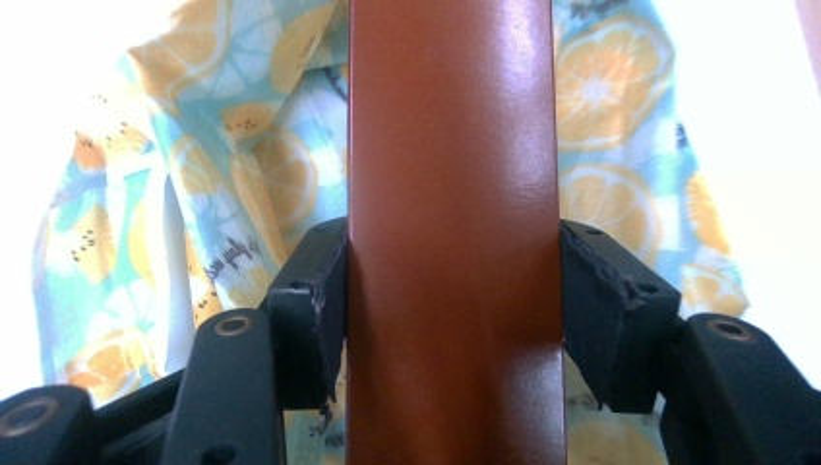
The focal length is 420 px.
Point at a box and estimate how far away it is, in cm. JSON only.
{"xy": [452, 241], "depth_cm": 8.8}
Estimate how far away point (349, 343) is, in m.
0.09
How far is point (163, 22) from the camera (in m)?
0.11
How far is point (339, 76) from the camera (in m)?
0.18
